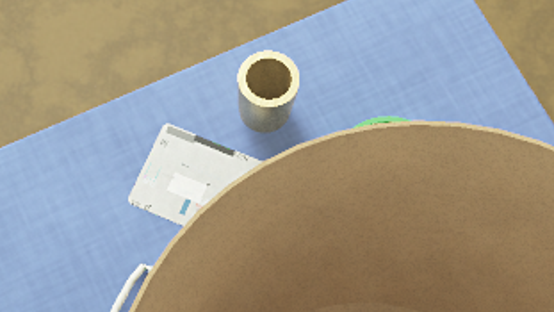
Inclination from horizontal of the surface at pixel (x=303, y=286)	80°
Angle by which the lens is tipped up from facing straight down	22°
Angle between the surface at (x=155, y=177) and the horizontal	0°
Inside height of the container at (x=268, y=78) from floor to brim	4 centimetres
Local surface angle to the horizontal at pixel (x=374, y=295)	78°
